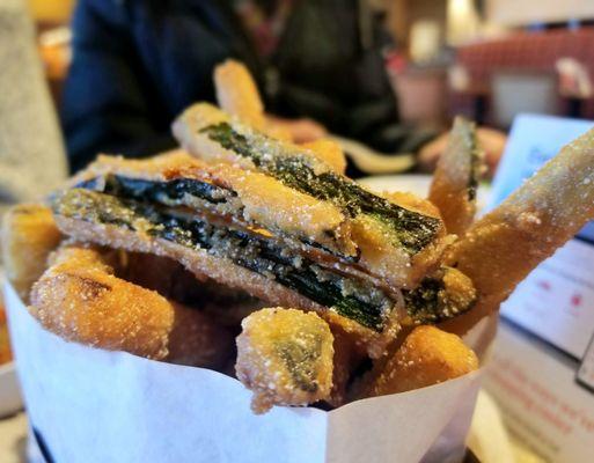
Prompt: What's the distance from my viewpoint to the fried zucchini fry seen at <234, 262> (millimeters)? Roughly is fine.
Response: 208 millimeters

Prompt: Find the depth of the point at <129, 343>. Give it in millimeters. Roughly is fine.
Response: 207 millimeters

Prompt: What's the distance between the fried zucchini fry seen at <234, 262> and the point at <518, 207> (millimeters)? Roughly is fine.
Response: 78 millimeters

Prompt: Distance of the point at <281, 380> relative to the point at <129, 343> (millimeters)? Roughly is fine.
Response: 48 millimeters

